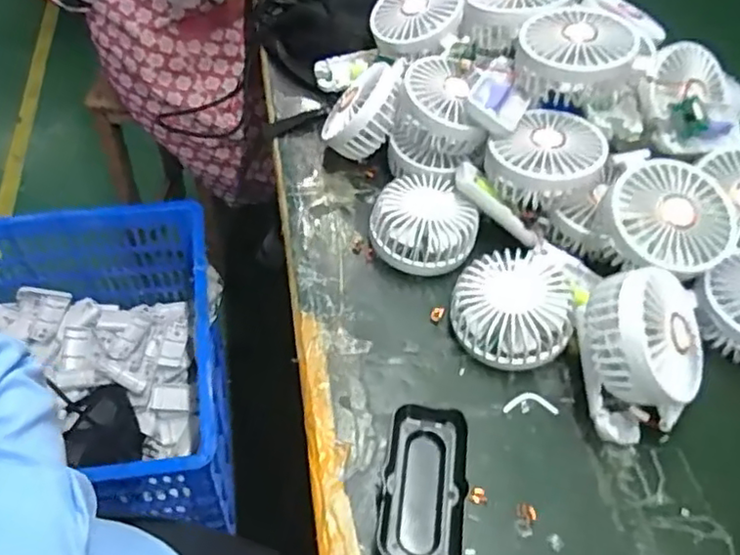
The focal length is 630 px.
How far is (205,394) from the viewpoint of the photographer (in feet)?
2.644

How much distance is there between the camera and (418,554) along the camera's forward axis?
0.403 metres

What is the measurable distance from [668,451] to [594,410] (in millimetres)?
61

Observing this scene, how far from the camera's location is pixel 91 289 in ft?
3.526

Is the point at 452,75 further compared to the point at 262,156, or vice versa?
the point at 262,156

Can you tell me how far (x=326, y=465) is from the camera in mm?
441

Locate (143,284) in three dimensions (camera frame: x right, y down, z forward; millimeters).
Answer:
(-424, 13, 1105)

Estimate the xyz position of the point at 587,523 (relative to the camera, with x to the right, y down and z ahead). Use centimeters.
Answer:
(13.7, 16.1, 43.3)

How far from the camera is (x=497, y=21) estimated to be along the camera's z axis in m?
0.583

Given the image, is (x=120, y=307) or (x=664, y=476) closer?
(x=664, y=476)

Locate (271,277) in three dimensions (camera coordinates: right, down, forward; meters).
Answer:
(-0.235, 0.001, 1.415)

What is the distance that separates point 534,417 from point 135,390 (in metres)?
0.728

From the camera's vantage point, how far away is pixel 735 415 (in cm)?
48.3

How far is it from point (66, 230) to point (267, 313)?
20.92 inches

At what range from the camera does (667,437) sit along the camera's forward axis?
1.531 ft

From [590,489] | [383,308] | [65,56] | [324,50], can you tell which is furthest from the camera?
[65,56]

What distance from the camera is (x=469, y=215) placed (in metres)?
0.541

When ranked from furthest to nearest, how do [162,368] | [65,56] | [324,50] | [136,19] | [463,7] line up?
[65,56]
[162,368]
[136,19]
[324,50]
[463,7]

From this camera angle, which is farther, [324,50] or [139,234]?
[139,234]

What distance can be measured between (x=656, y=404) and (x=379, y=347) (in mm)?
189

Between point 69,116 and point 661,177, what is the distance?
1719 mm

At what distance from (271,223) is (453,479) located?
1.035m

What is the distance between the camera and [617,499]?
44.5cm
